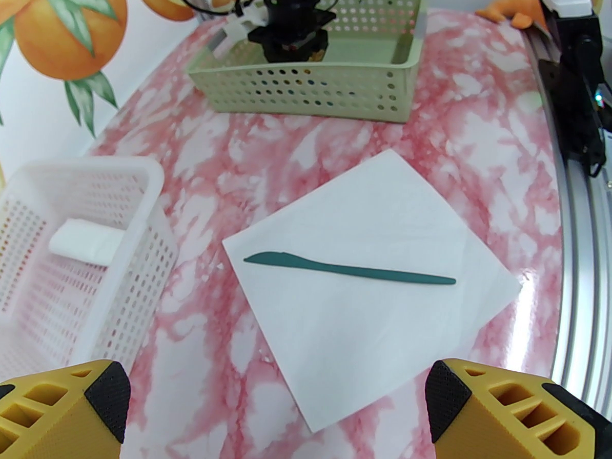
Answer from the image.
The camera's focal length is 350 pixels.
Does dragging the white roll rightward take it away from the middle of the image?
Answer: no
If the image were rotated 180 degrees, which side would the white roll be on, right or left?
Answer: right
